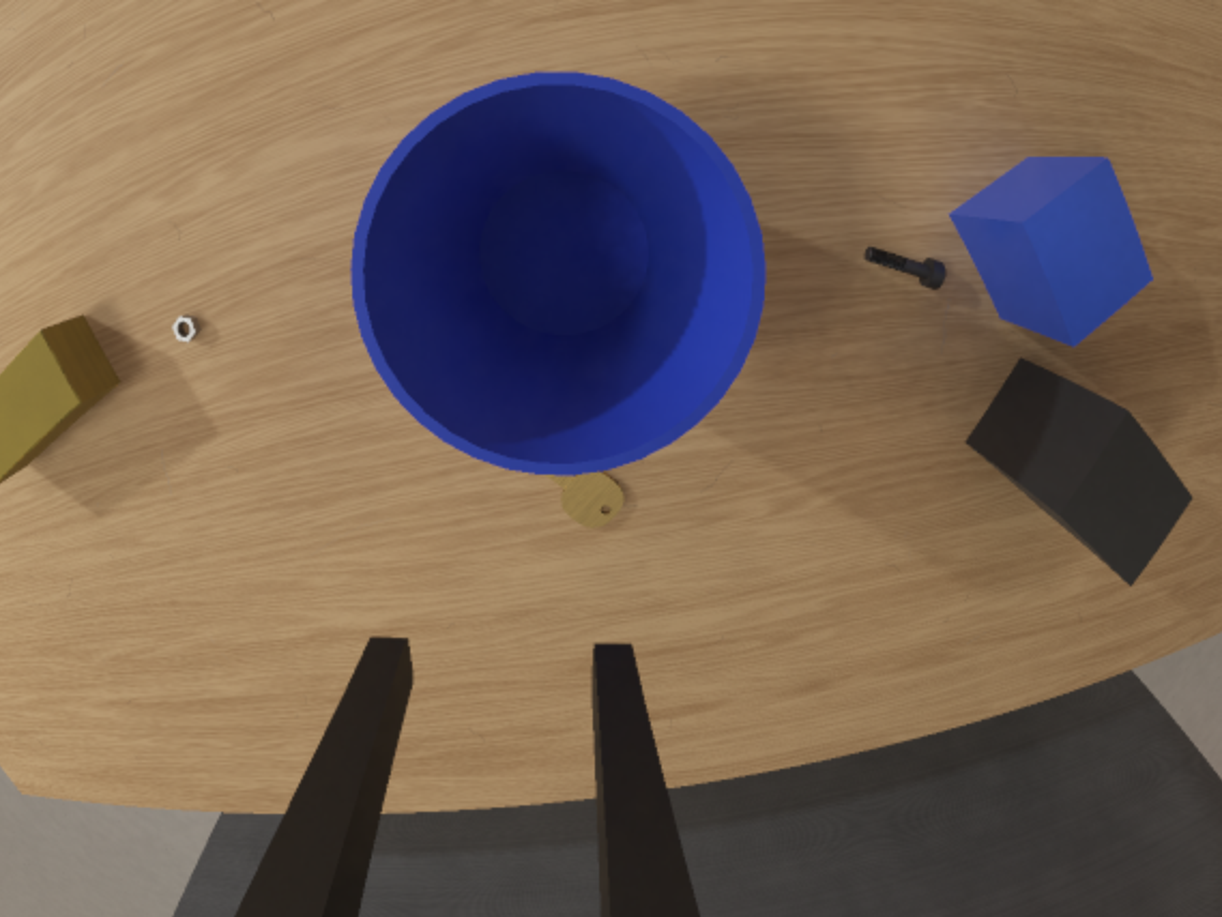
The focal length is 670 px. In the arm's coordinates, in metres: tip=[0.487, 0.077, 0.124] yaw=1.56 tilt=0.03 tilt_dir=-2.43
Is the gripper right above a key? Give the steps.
Key: pixel (589, 497)
Where the gripper would land: (538, 425)
Gap right in the picture ≈ 0.020 m
Gap up in the picture ≈ -0.028 m
Picture right, in the arm's axes = (cos(yaw), sin(yaw)) = (cos(1.56), sin(1.56)) = (0.011, 1.000)
Picture up, in the arm's axes = (-sin(yaw), cos(yaw)) = (-1.000, 0.011)
Move = gap right * picture right + gap up * picture up = 0.020 * (0.011, 1.000) + (-0.028) * (-1.000, 0.011) = (0.028, 0.020) m
Target = tip + move = (0.487, 0.077) + (0.028, 0.020) = (0.515, 0.097) m
Distance to move = sqrt(0.028^2 + 0.020^2) = 0.034 m
Lined up (within 0.02 m)? 0.034 >= 0.02, so no
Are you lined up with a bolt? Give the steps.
Bolt: pixel (911, 267)
Where the gripper would land: (538, 425)
Gap right in the picture ≈ 0.135 m
Gap up in the picture ≈ 0.070 m
Picture right, in the arm's axes = (cos(yaw), sin(yaw)) = (cos(1.56), sin(1.56)) = (0.011, 1.000)
Picture up, in the arm's axes = (-sin(yaw), cos(yaw)) = (-1.000, 0.011)
Move = gap right * picture right + gap up * picture up = 0.135 * (0.011, 1.000) + 0.070 * (-1.000, 0.011) = (-0.069, 0.136) m
Target = tip + move = (0.487, 0.077) + (-0.069, 0.136) = (0.418, 0.213) m
Distance to move = sqrt((-0.069)^2 + 0.136^2) = 0.153 m
Lined up (within 0.02 m)? 0.153 >= 0.02, so no
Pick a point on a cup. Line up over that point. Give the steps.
Cup: pixel (557, 273)
Where the gripper would land: (538, 425)
Gap right in the picture ≈ 0.006 m
Gap up in the picture ≈ 0.057 m
Picture right, in the arm's axes = (cos(yaw), sin(yaw)) = (cos(1.56), sin(1.56)) = (0.011, 1.000)
Picture up, in the arm's axes = (-sin(yaw), cos(yaw)) = (-1.000, 0.011)
Move = gap right * picture right + gap up * picture up = 0.006 * (0.011, 1.000) + 0.057 * (-1.000, 0.011) = (-0.057, 0.007) m
Target = tip + move = (0.487, 0.077) + (-0.057, 0.007) = (0.430, 0.084) m
Distance to move = sqrt((-0.057)^2 + 0.007^2) = 0.057 m
Lined up before the move (within 0.02 m)? 0.057 >= 0.02, so no
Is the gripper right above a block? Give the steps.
Block: pixel (1083, 464)
Where the gripper would land: (538, 425)
Gap right in the picture ≈ 0.188 m
Gap up in the picture ≈ 0.019 m, ignoring height (the point only appears below the landing spot because of the viewpoint)
Picture right, in the arm's axes = (cos(yaw), sin(yaw)) = (cos(1.56), sin(1.56)) = (0.011, 1.000)
Picture up, in the arm's axes = (-sin(yaw), cos(yaw)) = (-1.000, 0.011)
Move = gap right * picture right + gap up * picture up = 0.188 * (0.011, 1.000) + 0.019 * (-1.000, 0.011) = (-0.017, 0.188) m
Target = tip + move = (0.487, 0.077) + (-0.017, 0.188) = (0.470, 0.265) m
Distance to move = sqrt((-0.017)^2 + 0.188^2) = 0.189 m
Lined up (within 0.02 m)? 0.189 >= 0.02, so no
